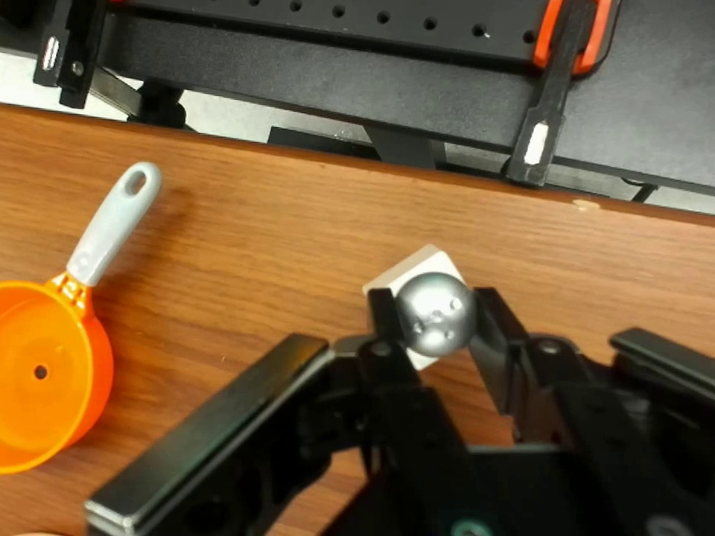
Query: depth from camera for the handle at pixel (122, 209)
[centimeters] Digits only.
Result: 25.2
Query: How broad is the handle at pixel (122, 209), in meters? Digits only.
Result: 0.018
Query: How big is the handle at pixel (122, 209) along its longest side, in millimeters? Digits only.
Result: 65
